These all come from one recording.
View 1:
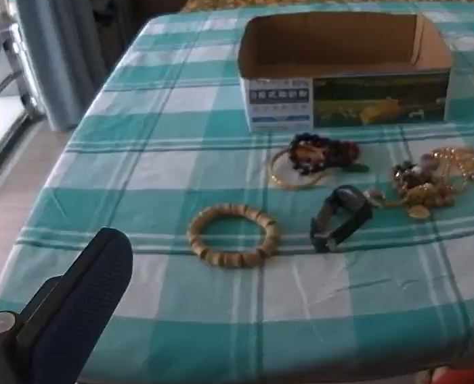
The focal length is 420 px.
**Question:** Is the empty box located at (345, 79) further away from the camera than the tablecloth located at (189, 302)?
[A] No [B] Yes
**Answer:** B

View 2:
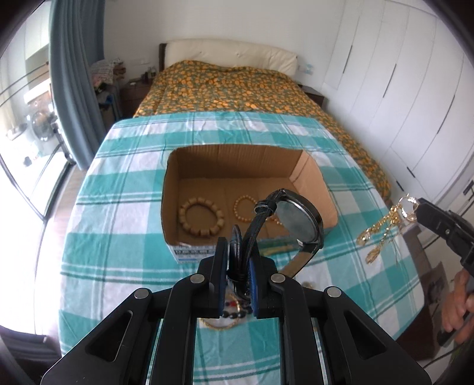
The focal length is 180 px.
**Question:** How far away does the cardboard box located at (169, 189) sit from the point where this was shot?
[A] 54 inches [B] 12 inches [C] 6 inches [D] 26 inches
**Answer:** B

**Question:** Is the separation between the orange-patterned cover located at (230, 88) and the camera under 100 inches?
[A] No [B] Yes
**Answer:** B

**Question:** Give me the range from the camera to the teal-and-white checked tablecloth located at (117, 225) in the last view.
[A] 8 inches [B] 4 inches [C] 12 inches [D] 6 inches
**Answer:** C

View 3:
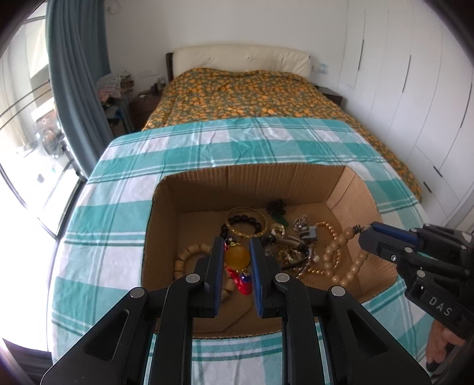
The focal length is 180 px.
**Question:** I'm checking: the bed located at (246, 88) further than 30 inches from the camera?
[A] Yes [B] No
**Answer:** A

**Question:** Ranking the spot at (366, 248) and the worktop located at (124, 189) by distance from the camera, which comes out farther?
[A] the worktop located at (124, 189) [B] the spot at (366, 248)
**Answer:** A

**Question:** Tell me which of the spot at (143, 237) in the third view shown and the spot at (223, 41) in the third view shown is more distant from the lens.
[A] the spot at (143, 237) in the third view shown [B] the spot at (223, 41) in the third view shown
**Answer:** B

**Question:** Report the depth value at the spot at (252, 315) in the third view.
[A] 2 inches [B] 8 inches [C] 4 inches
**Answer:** B

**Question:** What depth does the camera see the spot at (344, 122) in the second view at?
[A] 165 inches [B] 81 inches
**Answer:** B

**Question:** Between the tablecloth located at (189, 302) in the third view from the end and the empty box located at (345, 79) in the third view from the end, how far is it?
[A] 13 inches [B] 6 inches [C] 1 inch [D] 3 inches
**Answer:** A

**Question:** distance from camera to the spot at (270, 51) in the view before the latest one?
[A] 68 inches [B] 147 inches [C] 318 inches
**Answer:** A

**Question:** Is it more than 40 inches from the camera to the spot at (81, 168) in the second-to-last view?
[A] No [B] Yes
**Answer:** B

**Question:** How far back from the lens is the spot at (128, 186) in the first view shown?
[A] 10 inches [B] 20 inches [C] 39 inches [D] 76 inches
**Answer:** B

